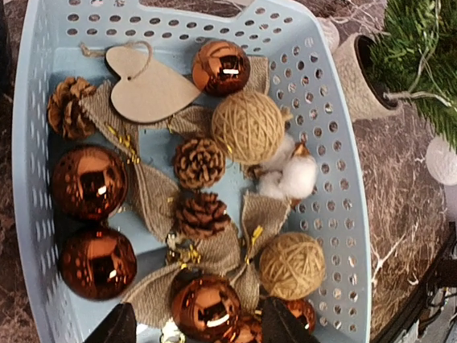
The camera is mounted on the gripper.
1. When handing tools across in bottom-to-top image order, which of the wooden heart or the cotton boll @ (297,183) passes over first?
the cotton boll
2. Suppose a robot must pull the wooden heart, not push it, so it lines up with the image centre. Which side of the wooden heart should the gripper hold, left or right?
right
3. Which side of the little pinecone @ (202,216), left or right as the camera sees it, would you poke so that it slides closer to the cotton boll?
left
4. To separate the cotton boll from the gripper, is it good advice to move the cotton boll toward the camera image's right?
yes
